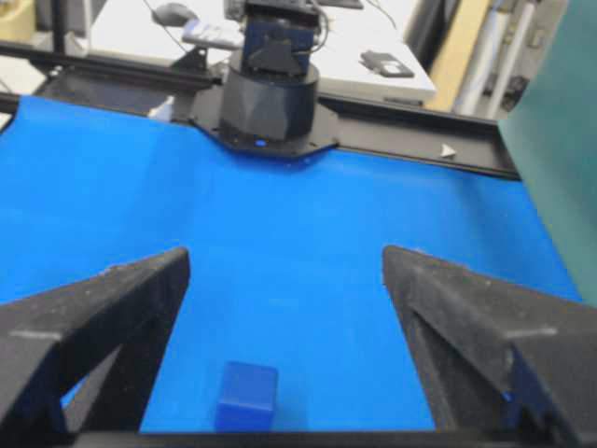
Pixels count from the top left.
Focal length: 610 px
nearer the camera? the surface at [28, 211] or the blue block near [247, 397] blue block near [247, 397]
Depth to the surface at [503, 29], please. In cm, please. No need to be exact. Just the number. 237
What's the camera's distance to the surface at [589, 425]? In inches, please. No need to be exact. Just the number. 3
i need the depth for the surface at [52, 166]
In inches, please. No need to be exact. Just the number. 26
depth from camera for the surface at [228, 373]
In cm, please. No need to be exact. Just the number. 44
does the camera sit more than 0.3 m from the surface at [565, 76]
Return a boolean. True
